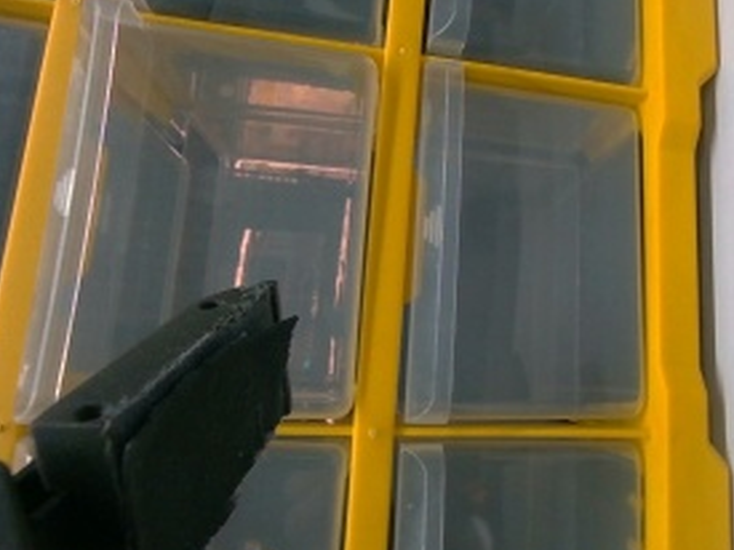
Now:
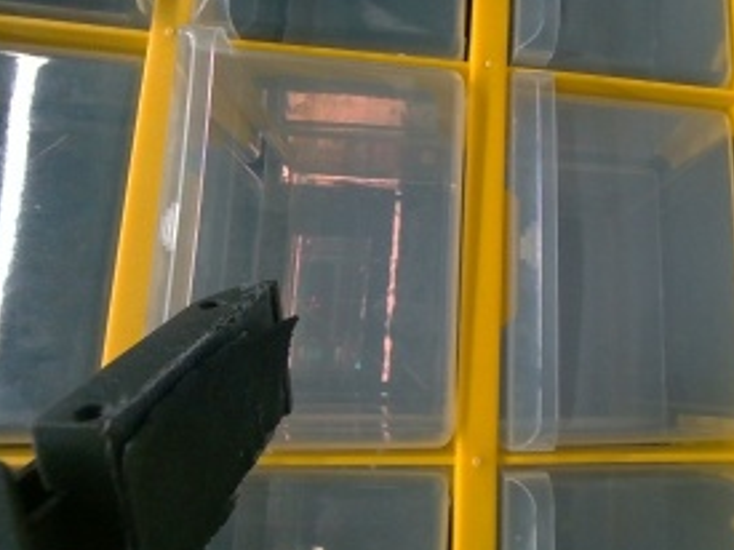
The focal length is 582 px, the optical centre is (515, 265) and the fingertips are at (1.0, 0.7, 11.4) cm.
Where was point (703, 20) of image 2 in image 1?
[617, 20]
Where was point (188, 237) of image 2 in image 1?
[83, 203]
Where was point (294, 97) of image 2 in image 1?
[211, 75]
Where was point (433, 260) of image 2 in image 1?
[344, 240]
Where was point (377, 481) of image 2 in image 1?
[278, 451]
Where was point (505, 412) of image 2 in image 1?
[404, 386]
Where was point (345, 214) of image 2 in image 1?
[268, 197]
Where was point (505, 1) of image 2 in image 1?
out of view
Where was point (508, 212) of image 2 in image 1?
[415, 195]
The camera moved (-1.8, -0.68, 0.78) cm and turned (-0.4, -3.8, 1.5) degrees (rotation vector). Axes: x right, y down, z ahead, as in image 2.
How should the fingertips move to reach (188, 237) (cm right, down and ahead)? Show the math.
Same point in image 1: (83, 203)
Lens distortion: small
With the camera's turn undone = (83, 203) rotated by (0.4, 3.8, -1.5) degrees = (138, 212)
Parallax in x = 138 − 188 = -50 px
Pixels from centre = 138 − 515 = -377 px
Depth = (focal length × move right − pixels from centre × move ahead) ÷ parallax = (582 × (-1.8) − (-377) × 0.78) ÷ (-50) = (-1047.6 − (-294.06)) ÷ (-50) = -753.54 ÷ (-50) = 15.1 cm
Right of the camera = (x − centre x) × depth ÷ focal length = (188 − 515) × 15.1 ÷ 582 = -8.5 cm
Down from the camera = (y − centre y) × depth ÷ focal length = (237 − 265) × 15.1 ÷ 582 = -0.7 cm
From the fingertips = (right, down, depth) − fingertips = (-8.5, -0.7, 15.1) − (1.0, 0.7, 11.4) = (-9.5, -1.4, 3.7) cm
Is that point where the fingertips would close? no
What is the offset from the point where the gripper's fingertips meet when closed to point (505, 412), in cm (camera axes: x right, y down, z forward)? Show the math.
Same point in image 1: (404, 386)
Lens distortion: small
With the camera's turn undone = (404, 386) rotated by (0.4, 3.8, -1.5) degrees = (447, 383)
Parallax in x = 447 − 505 = -58 px
Pixels from centre = 447 − 515 = -68 px
Depth = (focal length × move right − pixels from centre × move ahead) ÷ parallax = (582 × (-1.8) − (-68) × 0.78) ÷ (-58) = (-1047.6 − (-53.04)) ÷ (-58) = -994.56 ÷ (-58) = 17.1 cm
Right of the camera = (x − centre x) × depth ÷ focal length = (505 − 515) × 17.1 ÷ 582 = -0.3 cm
Down from the camera = (y − centre y) × depth ÷ focal length = (412 − 265) × 17.1 ÷ 582 = 4.3 cm
From the fingertips = (right, down, depth) − fingertips = (-0.3, 4.3, 17.1) − (1.0, 0.7, 11.4) = (-1.3, 3.6, 5.7) cm
Is that point where the fingertips would close? no
